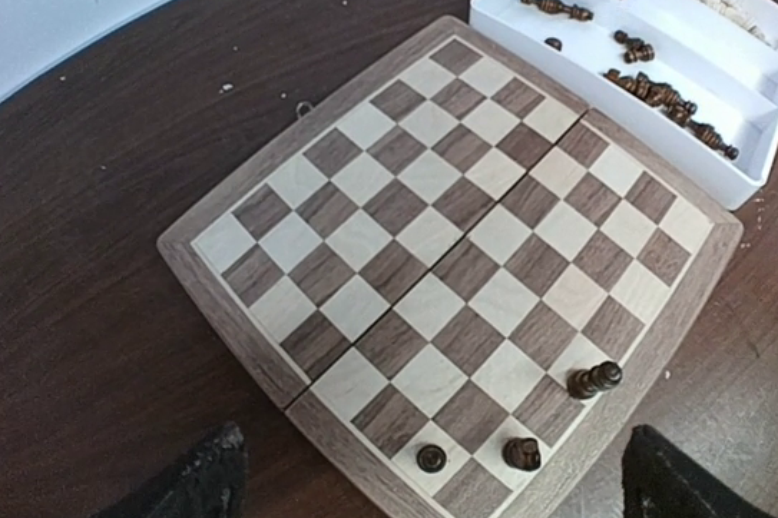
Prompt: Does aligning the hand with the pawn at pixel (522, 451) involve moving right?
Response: Yes

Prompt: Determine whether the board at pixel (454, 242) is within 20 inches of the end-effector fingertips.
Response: Yes

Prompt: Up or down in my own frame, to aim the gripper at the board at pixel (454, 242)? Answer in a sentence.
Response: Go down.

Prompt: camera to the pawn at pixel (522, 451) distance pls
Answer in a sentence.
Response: I'd estimate 8.0 inches.

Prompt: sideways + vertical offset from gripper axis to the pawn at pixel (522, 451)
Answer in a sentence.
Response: Move the gripper 1.6 inches to the right and 3.9 inches down.

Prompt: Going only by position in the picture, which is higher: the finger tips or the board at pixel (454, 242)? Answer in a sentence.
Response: In the picture, the board at pixel (454, 242) appears higher than the finger tips.

